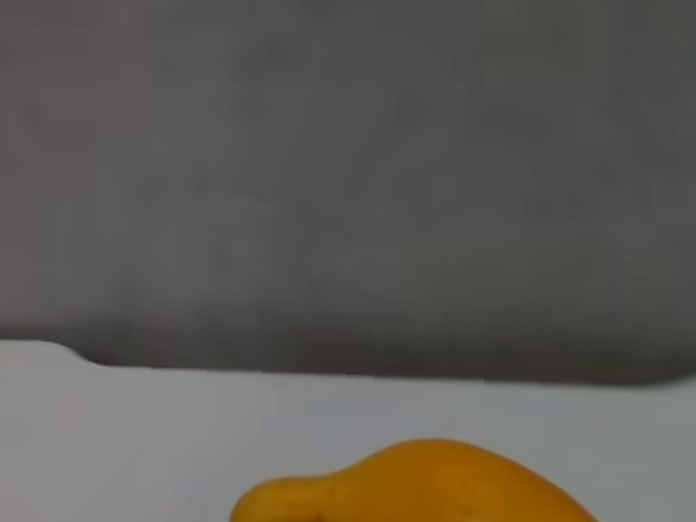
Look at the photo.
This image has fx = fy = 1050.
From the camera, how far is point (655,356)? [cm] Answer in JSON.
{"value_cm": 51.8}
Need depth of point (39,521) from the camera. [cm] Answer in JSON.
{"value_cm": 50.9}
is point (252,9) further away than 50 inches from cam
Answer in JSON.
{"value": false}
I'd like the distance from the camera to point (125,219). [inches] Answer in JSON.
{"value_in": 23.3}
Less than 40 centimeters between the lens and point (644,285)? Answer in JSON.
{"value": false}
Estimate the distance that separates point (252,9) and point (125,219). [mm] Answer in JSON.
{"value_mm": 154}
